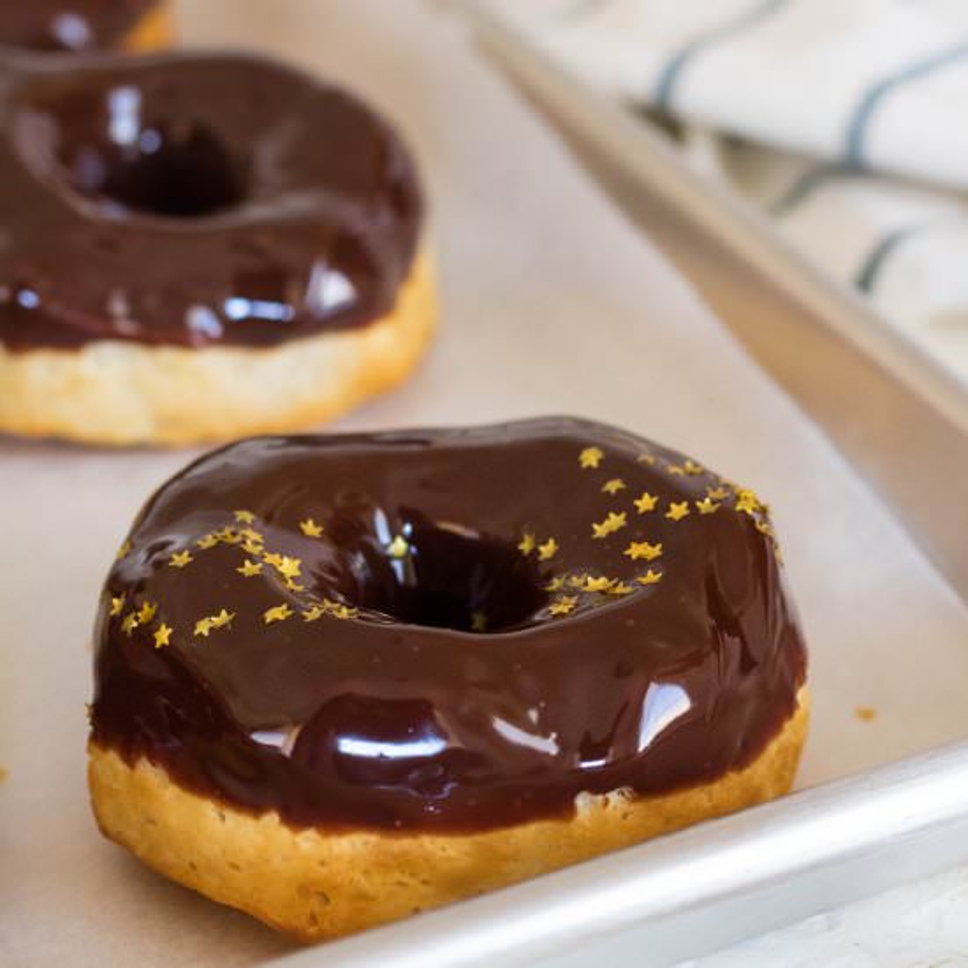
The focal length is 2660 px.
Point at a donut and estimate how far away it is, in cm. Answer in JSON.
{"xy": [437, 666], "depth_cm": 32.0}
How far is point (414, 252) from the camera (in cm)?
46.3
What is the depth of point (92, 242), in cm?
43.2
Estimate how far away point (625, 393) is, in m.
0.461
